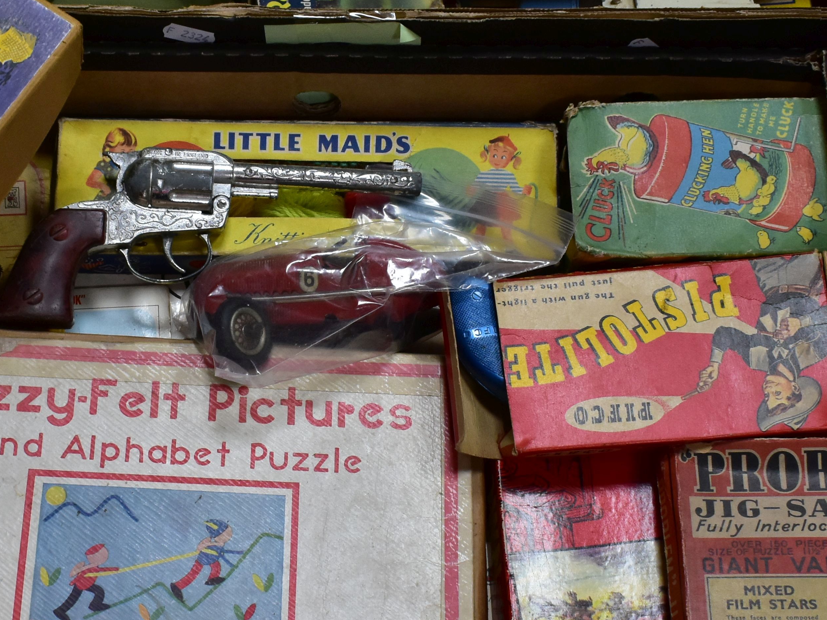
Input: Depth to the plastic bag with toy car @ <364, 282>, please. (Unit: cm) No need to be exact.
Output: 67 centimeters
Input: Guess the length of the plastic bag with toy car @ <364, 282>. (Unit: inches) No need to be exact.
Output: 6 inches
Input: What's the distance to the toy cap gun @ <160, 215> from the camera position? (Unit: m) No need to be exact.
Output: 0.66 meters
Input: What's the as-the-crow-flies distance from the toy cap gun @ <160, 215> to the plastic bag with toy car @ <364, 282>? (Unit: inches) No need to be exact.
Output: 4 inches
